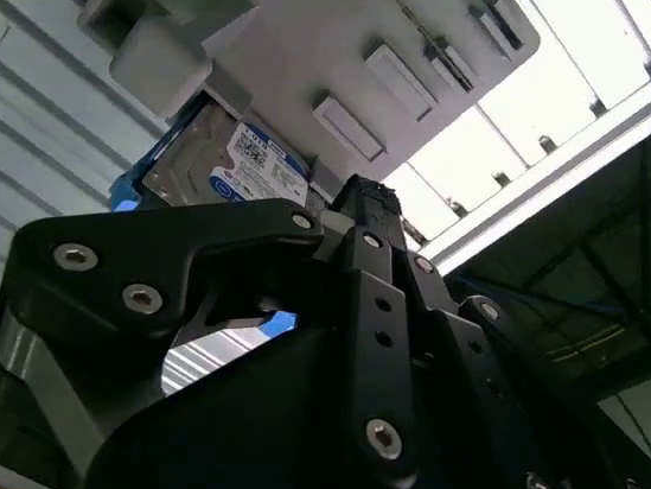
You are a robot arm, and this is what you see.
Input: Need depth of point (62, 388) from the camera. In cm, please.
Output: Looks like 6.7 cm.
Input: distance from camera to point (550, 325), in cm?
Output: Depth: 145.4 cm.
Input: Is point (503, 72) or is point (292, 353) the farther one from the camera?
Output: The more distant is point (503, 72).
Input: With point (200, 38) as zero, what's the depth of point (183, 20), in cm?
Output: I'd say 10.2 cm.
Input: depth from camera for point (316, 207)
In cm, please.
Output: The camera is 30.3 cm from point (316, 207).
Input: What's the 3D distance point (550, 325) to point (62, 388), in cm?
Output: Around 159.1 cm.
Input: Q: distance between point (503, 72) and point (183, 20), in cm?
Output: Estimated: 20.8 cm.
